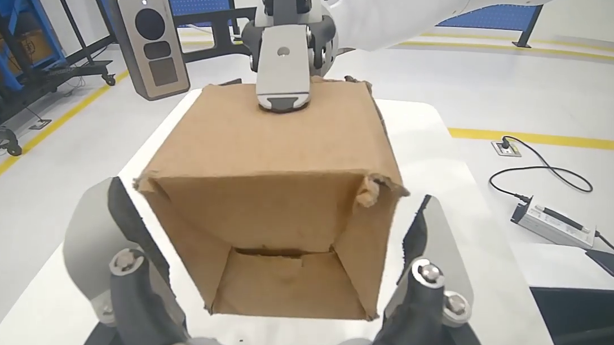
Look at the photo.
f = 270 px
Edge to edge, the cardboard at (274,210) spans 7.1 cm.
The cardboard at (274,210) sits 8.4 cm from the camera.
